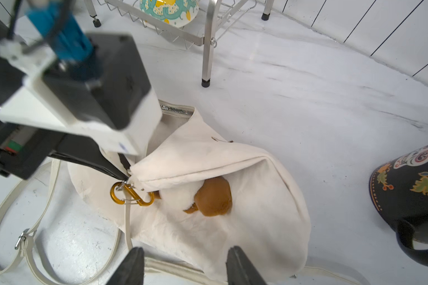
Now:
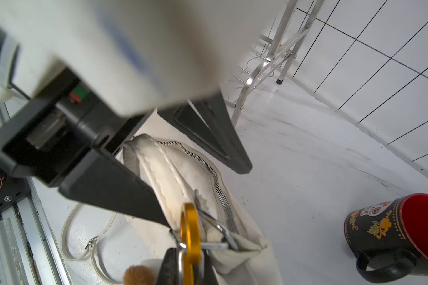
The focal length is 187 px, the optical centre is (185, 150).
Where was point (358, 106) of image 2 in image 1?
[371, 31]
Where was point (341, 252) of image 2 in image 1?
[370, 225]
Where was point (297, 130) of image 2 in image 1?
[293, 72]
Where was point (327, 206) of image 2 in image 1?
[343, 163]
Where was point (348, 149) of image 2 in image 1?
[363, 87]
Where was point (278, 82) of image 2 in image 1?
[264, 17]
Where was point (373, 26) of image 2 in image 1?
out of view
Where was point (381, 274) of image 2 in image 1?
out of view
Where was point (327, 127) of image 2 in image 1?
[332, 64]
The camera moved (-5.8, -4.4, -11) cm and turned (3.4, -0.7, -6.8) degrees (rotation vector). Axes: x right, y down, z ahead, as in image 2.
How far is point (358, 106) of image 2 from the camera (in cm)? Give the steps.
In image 1: (371, 31)
Lens distortion: small, but non-square pixels can throw off triangulation
Depth by eye ≈ 48.0 cm
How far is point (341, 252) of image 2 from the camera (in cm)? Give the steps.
In image 1: (370, 225)
Lens distortion: small, but non-square pixels can throw off triangulation
Depth by eye ≈ 34.5 cm
